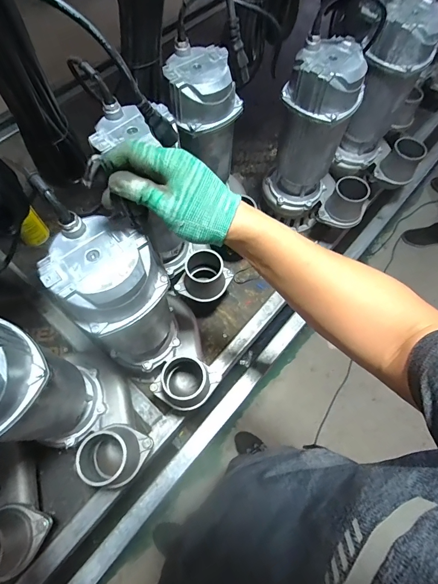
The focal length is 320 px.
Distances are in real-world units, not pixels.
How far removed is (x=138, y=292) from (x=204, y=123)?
349 millimetres

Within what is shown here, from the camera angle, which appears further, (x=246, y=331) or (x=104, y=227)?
(x=246, y=331)

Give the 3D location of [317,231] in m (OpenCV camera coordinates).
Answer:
(0.265, -0.163, 0.865)

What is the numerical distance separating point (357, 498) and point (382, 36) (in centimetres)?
75.2

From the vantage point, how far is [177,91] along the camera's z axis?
50.7 cm

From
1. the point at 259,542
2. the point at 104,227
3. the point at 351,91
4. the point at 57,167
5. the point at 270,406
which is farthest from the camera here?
the point at 270,406

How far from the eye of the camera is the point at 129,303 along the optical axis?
1.227 ft

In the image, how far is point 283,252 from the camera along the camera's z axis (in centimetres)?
33.2

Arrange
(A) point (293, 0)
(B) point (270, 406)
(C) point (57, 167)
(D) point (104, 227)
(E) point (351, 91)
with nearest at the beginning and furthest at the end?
(D) point (104, 227), (C) point (57, 167), (E) point (351, 91), (A) point (293, 0), (B) point (270, 406)

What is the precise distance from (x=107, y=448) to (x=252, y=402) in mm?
950

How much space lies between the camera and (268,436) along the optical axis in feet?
4.601

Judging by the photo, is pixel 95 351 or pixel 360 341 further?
pixel 95 351

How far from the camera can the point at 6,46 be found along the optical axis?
29.8 cm

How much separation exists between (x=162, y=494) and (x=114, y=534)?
0.100 meters

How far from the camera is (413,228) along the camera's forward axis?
6.192 ft

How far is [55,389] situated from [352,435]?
136.1 cm

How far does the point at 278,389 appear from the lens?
144.5 cm

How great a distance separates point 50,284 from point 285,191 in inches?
23.85

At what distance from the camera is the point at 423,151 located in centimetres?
74.6

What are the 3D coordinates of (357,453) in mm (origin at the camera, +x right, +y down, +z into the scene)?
(593, 694, 1386)

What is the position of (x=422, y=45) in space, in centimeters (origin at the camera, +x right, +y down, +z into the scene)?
(37.4, -45.3, 59.3)

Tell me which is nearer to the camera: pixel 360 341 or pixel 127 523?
pixel 360 341

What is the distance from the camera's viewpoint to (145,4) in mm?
404
